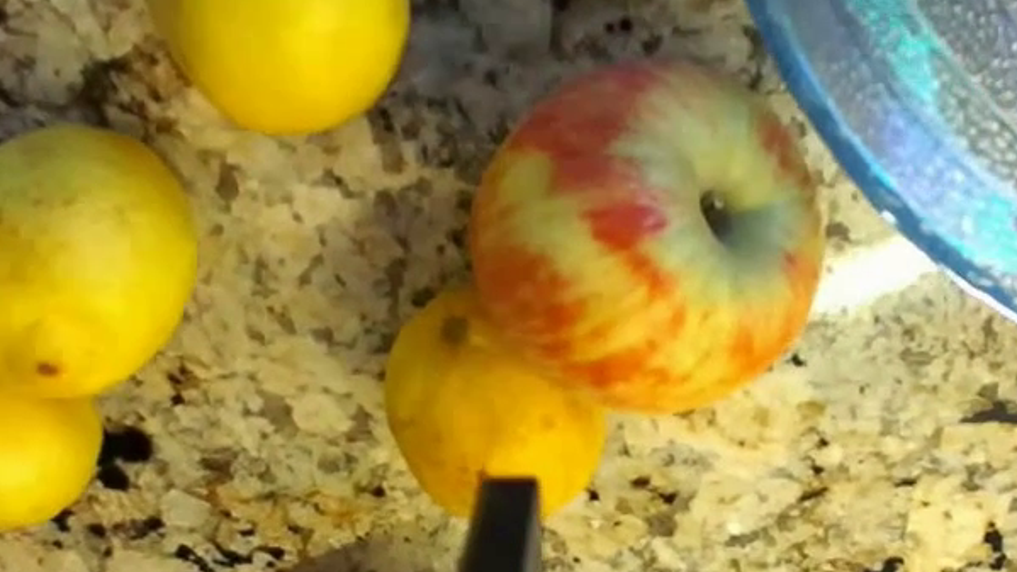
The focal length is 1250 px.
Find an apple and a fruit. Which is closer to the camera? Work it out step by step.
Apple: at (649, 231), depth ≈ 24.6 cm
Fruit: at (60, 228), depth ≈ 29.0 cm
Comparison: 24.6 < 29.0
Closer to the camera: apple
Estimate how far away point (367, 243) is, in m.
0.35
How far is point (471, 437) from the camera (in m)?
0.32
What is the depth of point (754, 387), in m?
0.37
